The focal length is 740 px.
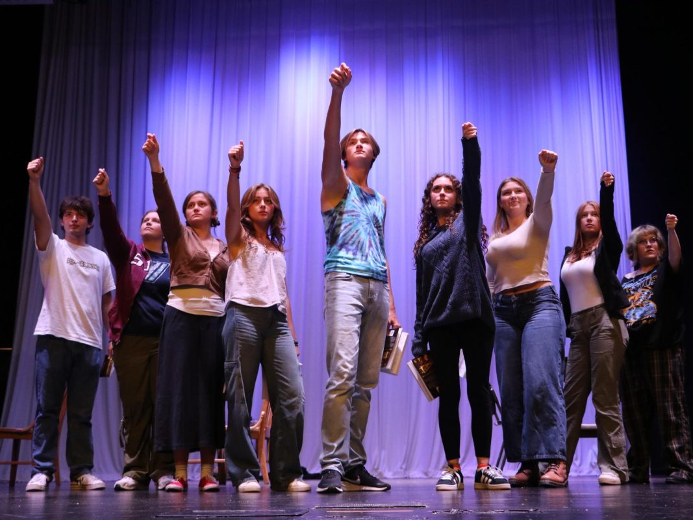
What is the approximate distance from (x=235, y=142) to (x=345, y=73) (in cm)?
337

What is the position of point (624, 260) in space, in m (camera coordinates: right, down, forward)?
(1.97, 0.00, 5.24)

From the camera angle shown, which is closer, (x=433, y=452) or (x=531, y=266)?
(x=531, y=266)

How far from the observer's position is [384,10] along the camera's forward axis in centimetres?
595

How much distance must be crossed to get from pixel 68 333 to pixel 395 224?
2.82m

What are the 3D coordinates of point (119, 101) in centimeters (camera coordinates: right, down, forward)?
(-182, -127, 596)

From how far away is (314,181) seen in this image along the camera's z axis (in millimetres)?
5688

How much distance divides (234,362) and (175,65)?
12.7 ft

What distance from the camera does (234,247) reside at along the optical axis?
296cm

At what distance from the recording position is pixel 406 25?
5.91 m

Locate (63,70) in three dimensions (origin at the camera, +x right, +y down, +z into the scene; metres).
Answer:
(-2.30, -1.54, 6.02)

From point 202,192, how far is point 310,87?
273cm

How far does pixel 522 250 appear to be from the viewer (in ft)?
10.0

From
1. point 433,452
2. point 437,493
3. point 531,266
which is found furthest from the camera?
point 433,452

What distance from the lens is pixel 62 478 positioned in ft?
17.1

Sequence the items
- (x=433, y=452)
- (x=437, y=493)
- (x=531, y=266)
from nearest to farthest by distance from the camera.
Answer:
(x=437, y=493) → (x=531, y=266) → (x=433, y=452)

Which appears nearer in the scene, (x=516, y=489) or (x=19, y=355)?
(x=516, y=489)

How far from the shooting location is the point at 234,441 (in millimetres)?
2739

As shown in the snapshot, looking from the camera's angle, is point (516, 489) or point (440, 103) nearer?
point (516, 489)

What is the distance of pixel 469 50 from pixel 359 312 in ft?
12.2

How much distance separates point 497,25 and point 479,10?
0.63 feet

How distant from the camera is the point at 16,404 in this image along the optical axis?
210 inches

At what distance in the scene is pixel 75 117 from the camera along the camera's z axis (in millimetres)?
5905
